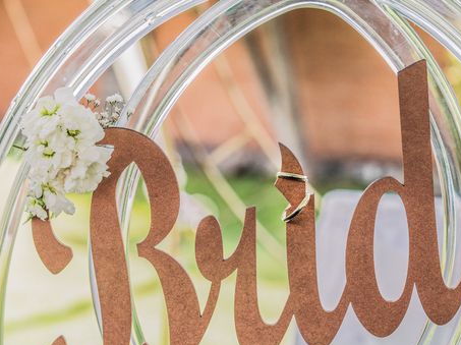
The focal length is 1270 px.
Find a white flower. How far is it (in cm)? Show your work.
Location: (64, 151)
Endpoints: (45, 218), (85, 96)
Apparent size = sqrt((85 - 45)**2 + (218 - 96)**2) = 128 px
True size ~ 8.0 cm
Depth = focal length * true size / apparent size = 1270 * 8.0 / 128 = 79.4 cm
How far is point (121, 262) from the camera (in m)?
0.795
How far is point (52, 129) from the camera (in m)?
0.784
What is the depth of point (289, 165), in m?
0.798
